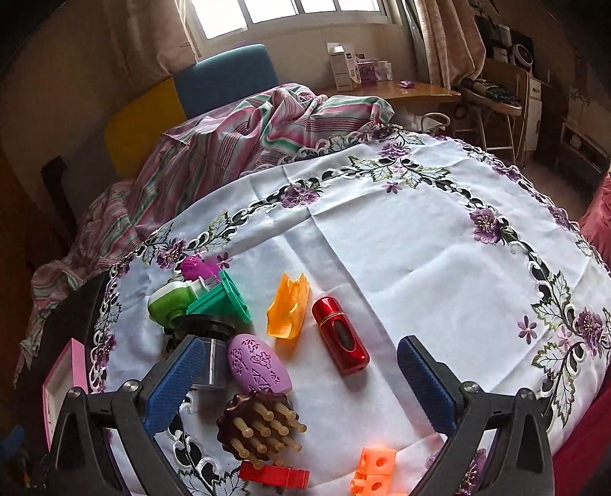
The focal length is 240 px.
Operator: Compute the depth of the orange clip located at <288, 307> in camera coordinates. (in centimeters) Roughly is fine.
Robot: roughly 22 cm
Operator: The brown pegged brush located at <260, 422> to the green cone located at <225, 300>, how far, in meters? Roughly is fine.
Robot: roughly 0.13 m
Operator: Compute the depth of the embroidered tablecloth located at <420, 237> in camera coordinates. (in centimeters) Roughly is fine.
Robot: roughly 25 cm
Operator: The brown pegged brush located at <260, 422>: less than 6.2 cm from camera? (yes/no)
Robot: no
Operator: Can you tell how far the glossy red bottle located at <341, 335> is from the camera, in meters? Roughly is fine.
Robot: roughly 0.18 m
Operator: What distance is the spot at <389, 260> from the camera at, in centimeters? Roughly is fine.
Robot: roughly 24 cm
